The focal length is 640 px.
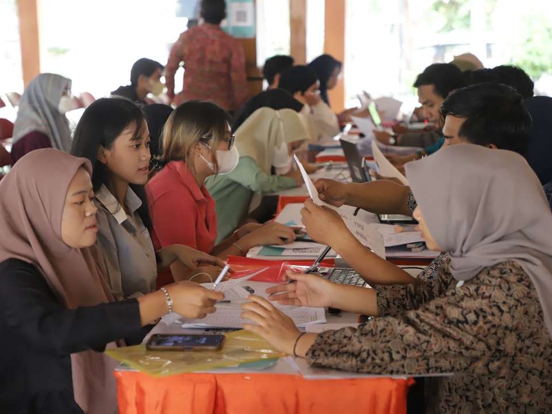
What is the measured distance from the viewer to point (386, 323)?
1242mm

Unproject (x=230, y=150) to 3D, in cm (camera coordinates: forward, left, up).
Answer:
(257, 18, 23)

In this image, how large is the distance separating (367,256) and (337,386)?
0.42 m

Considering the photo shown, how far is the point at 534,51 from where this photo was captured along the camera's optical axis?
26.0 ft

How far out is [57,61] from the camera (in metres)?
8.43

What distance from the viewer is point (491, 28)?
26.3 ft

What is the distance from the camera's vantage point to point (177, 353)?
1.30 metres

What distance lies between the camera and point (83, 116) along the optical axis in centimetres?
186

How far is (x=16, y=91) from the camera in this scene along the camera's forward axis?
8.39m

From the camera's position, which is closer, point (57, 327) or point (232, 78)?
point (57, 327)

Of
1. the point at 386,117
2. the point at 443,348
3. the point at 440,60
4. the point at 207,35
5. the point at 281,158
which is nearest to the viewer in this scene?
the point at 443,348

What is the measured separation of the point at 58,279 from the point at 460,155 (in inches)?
35.7

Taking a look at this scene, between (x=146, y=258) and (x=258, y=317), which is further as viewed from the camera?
(x=146, y=258)

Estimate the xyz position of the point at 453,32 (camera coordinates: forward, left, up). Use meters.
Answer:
(8.25, -2.27, 2.24)

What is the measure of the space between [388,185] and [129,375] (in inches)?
53.9

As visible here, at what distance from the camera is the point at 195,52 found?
516cm

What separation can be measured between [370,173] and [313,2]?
5.10m

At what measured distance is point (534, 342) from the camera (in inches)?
49.3

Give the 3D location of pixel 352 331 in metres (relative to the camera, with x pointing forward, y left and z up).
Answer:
(1.27, -0.15, -0.24)

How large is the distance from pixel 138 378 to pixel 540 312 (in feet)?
2.57

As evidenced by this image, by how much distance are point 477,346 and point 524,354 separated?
0.43 ft

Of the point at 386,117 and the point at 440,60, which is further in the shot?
the point at 440,60

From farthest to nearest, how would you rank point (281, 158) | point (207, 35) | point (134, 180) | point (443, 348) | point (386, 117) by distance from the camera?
1. point (386, 117)
2. point (207, 35)
3. point (281, 158)
4. point (134, 180)
5. point (443, 348)
